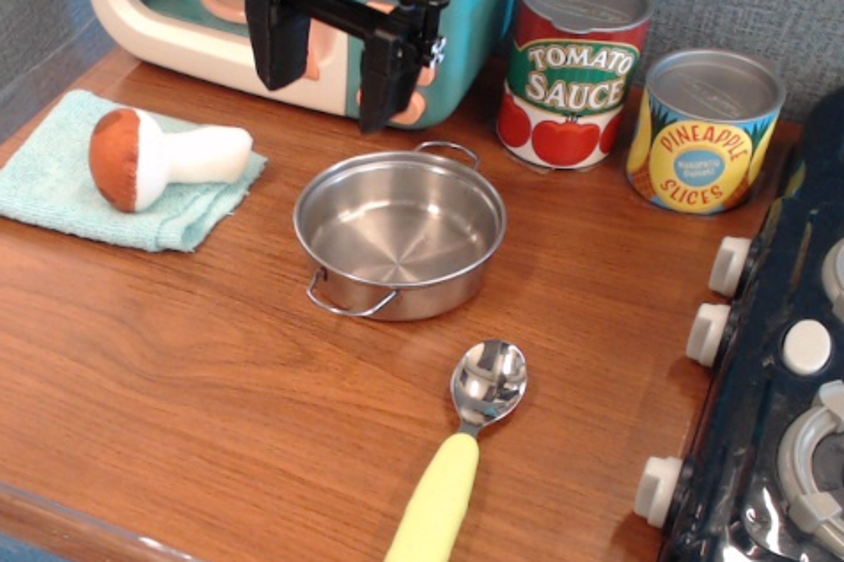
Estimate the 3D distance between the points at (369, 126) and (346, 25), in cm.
4.2
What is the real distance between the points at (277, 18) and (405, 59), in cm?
6.6
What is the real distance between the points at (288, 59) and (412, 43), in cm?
7.7
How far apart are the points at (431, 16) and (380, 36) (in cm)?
2.1
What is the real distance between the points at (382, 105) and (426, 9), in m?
0.046
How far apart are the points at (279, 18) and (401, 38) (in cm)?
6.8
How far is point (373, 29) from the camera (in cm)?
43.6
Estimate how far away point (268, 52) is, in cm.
46.9
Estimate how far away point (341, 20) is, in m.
0.444
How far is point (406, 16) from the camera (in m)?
0.426
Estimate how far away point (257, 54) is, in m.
0.473
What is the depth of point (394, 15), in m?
0.426
